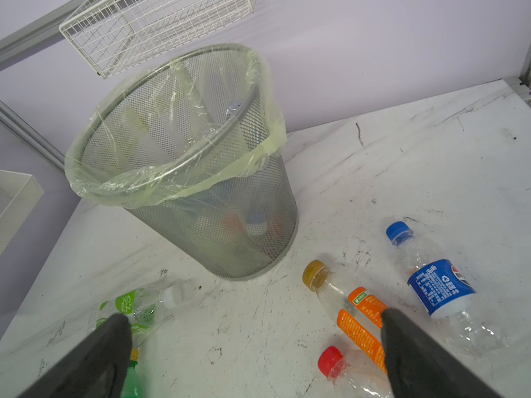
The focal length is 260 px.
Looking through the wrist camera, on which side of the gripper would you find the green soda bottle at <130, 394>: left or right?
Left

After rotating the frame by 180°, which direction from the green soda bottle at <130, 394>, right or left, would you look to find the blue-capped bottle at <448, 295>?
Left

Viewing this photo on a small screen that starts at the top and scrolls down, which of the blue-capped bottle at <448, 295> or the green soda bottle at <130, 394> comes into view last?
The green soda bottle

After the wrist spins the camera 180 degrees about its viewing axis, where does the blue-capped bottle at <448, 295> appear, left or right?
Left

